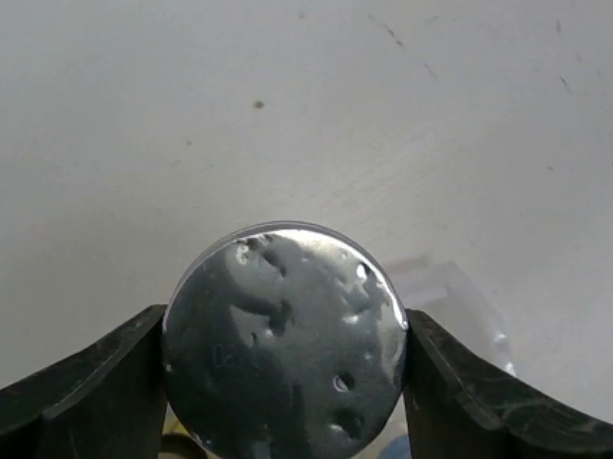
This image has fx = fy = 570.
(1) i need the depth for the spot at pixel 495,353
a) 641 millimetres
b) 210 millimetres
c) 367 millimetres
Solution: c)
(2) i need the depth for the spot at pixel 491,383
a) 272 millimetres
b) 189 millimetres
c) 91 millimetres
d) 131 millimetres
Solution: c)
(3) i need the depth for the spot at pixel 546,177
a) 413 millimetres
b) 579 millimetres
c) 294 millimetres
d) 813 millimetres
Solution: a)
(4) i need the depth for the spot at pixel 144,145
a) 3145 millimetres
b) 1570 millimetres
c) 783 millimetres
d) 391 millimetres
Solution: d)
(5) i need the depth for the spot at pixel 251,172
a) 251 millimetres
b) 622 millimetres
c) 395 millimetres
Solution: c)
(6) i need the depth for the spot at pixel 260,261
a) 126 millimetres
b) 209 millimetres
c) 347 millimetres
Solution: a)
